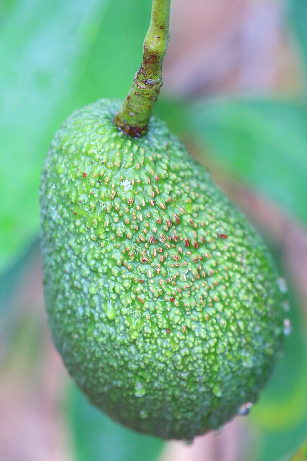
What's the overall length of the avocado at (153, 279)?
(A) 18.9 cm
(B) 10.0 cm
B
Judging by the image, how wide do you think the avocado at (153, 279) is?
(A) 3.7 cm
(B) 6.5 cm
B
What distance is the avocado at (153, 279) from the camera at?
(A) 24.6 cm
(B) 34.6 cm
A
